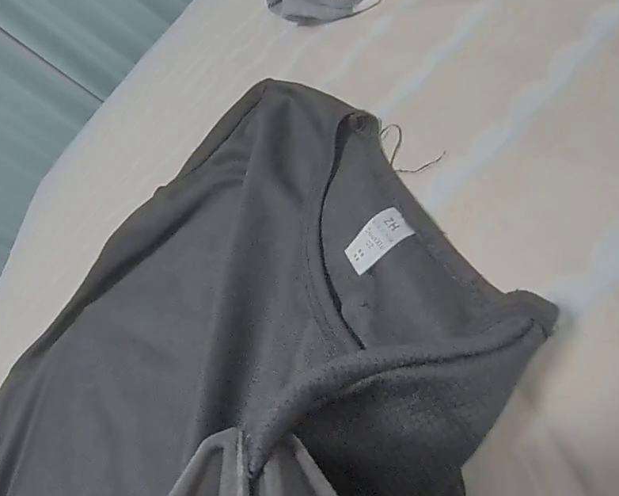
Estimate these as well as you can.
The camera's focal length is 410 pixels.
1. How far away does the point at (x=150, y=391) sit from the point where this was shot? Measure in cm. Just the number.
24.1
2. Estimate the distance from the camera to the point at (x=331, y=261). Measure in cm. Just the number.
20.2
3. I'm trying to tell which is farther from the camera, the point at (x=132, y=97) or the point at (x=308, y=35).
point at (x=132, y=97)
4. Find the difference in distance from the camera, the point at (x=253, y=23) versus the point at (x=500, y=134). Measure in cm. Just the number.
31.5
